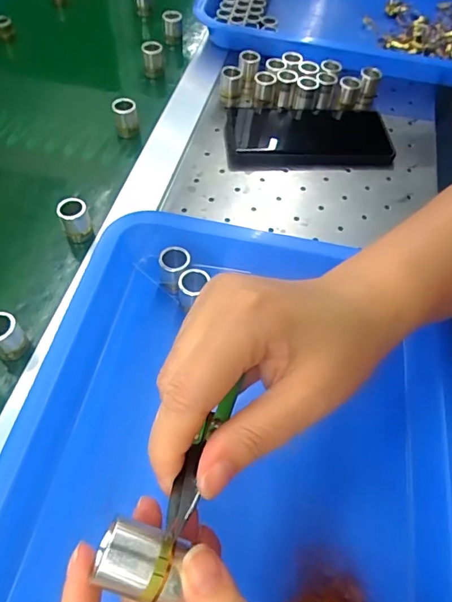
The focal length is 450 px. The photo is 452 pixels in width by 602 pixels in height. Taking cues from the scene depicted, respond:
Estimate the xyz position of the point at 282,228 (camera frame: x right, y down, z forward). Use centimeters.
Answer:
(4.9, -6.2, 39.1)

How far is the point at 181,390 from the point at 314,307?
6.0cm

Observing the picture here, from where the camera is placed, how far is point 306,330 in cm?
17.2

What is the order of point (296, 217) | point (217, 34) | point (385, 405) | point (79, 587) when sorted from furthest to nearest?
point (217, 34) > point (296, 217) > point (385, 405) > point (79, 587)

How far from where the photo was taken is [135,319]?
329 millimetres

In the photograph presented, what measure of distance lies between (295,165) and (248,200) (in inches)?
2.65

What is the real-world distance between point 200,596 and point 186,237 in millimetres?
246

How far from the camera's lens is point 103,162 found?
432 mm

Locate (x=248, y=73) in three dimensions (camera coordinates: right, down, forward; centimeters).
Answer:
(2.5, -24.9, 49.5)

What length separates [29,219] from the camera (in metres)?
0.390

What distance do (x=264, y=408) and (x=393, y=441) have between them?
0.547 ft

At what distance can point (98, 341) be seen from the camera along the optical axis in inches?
12.69

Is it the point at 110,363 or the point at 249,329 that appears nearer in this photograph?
the point at 249,329

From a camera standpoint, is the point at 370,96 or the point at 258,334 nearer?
the point at 258,334

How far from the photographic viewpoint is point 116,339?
0.325 meters

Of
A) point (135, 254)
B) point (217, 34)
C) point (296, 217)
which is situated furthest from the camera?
point (217, 34)

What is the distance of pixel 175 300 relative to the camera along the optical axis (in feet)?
1.091

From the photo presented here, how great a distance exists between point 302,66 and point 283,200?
177 mm

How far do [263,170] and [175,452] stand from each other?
32.6 cm

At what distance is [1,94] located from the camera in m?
0.492

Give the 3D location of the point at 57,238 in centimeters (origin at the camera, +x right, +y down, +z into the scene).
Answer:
(-14.2, -5.2, 37.9)

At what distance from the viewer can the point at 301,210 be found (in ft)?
1.323
